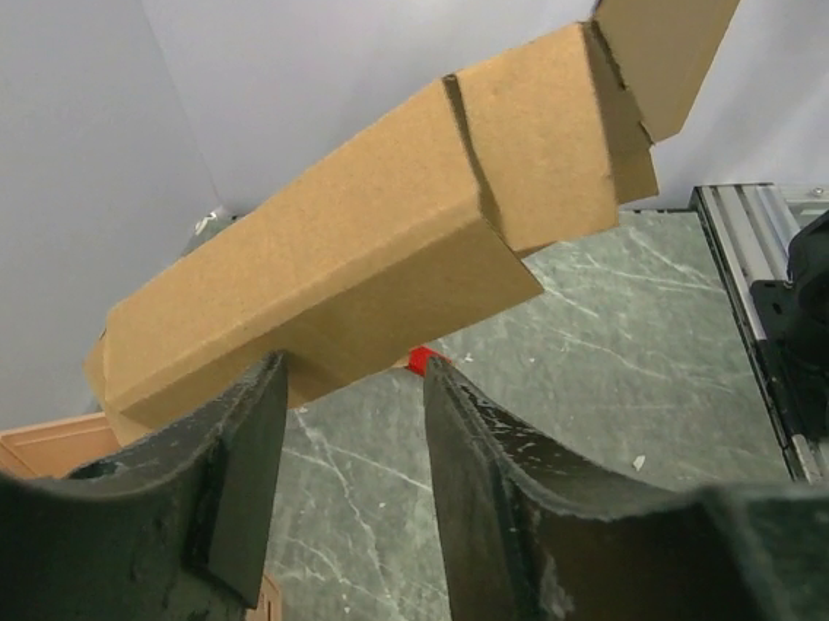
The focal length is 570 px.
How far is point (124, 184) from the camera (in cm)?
73.2
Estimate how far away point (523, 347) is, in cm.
62.6
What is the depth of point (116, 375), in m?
0.169
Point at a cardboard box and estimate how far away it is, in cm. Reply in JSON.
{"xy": [396, 242], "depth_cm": 12.0}
